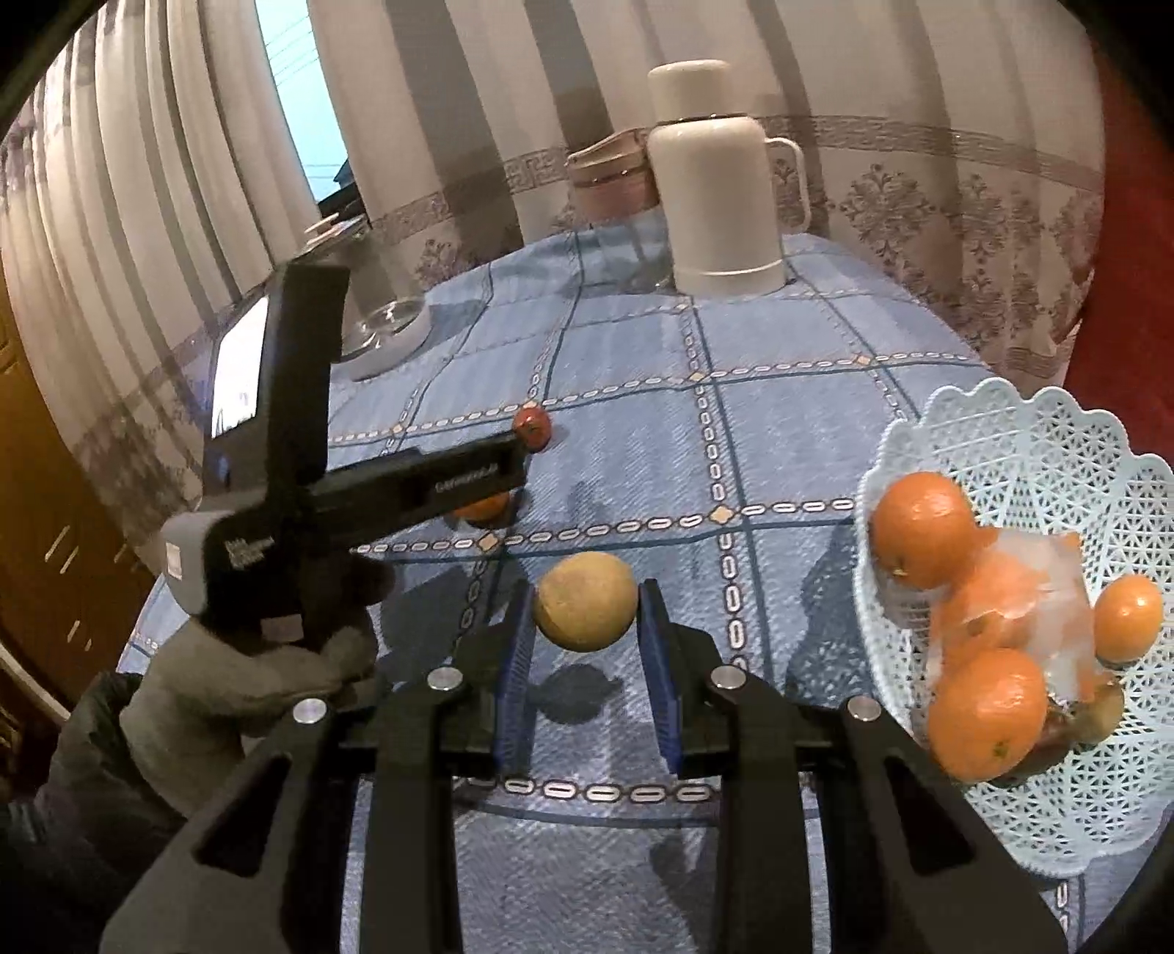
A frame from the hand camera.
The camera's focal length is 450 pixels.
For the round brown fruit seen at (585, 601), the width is 26 millimeters.
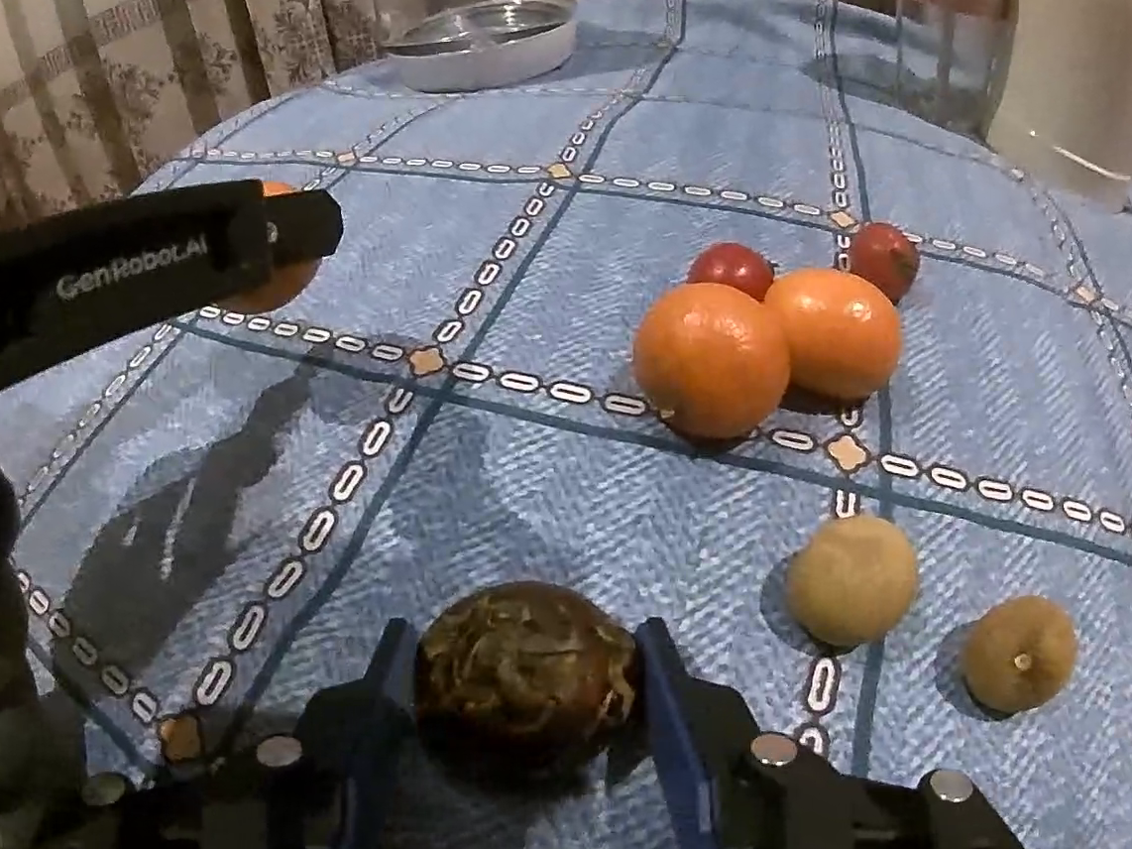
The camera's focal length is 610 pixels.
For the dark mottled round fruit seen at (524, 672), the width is 40 millimeters.
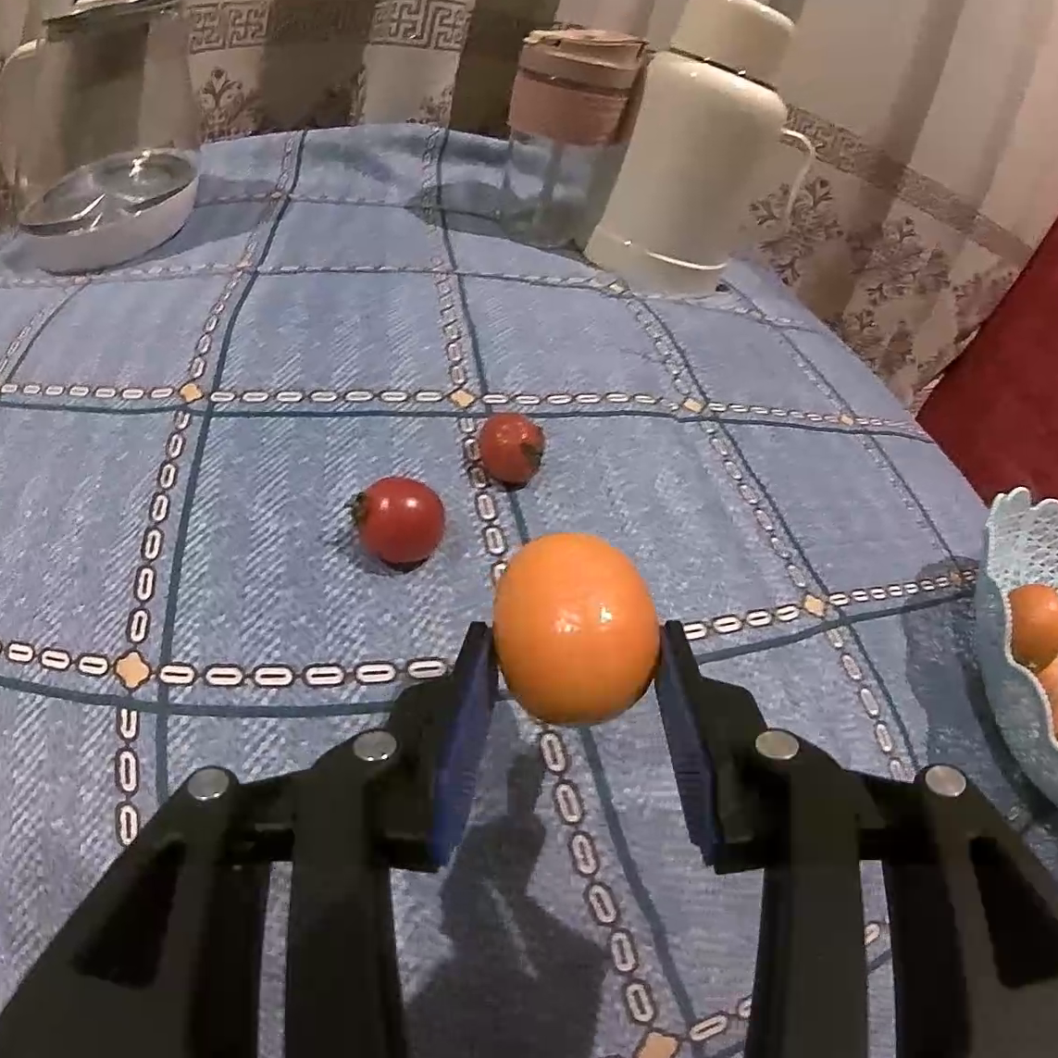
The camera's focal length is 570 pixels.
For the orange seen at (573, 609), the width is 33 millimeters.
